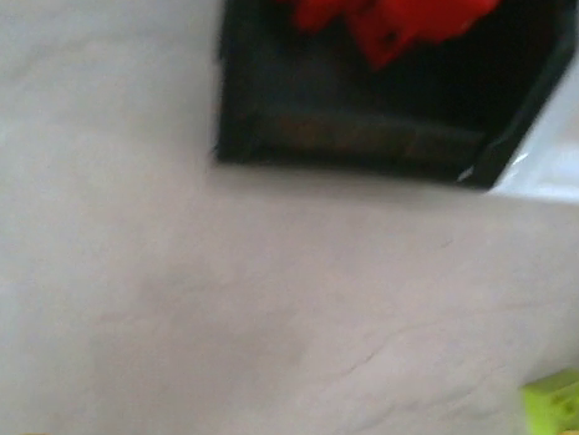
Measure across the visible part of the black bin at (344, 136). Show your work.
True span ≈ 11.9 cm
Edges: (223, 81), (559, 81)
Apparent span = 559 − 223 = 336 px
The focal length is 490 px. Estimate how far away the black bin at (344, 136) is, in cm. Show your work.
Depth = focal length × true span / apparent span = 490 × 11.9 / 336 = 17.4 cm
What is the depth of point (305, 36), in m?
0.222
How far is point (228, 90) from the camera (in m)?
0.165
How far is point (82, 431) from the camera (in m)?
0.197
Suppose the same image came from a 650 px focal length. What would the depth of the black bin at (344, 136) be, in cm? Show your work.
Depth = focal length × true span / apparent span = 650 × 11.9 / 336 = 23.0 cm
